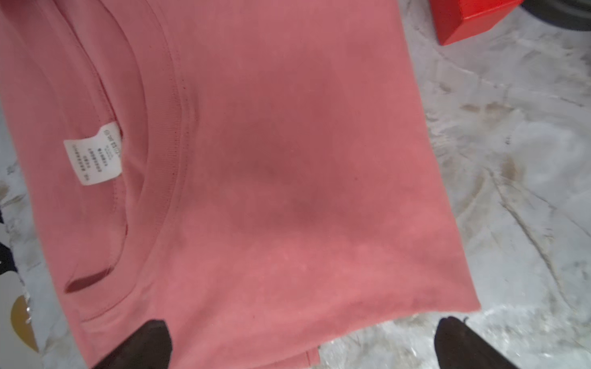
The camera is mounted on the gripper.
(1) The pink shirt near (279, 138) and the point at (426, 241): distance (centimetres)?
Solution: I'd say 9.6 cm.
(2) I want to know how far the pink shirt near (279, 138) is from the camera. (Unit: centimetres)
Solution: It's about 14.6 cm away.
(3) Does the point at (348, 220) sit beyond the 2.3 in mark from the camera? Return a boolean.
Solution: true
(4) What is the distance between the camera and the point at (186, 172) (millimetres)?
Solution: Depth: 152 mm.
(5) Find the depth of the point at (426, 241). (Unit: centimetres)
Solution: About 14.5 cm.
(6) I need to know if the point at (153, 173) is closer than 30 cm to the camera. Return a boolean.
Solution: true
